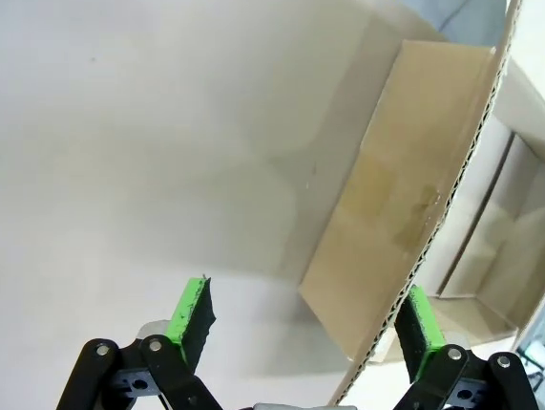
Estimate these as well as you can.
| the point at (94, 335) z-depth (mm) | 270 |
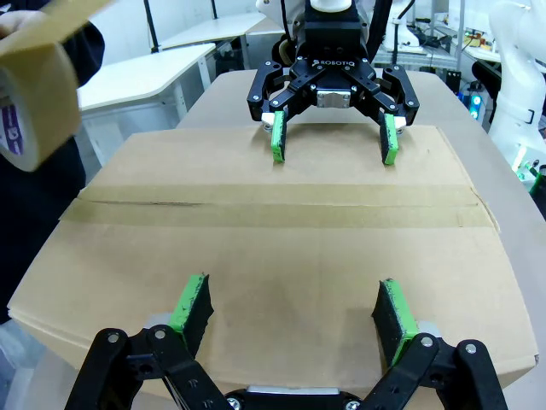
| the point at (451, 307) z-depth (mm) | 135 |
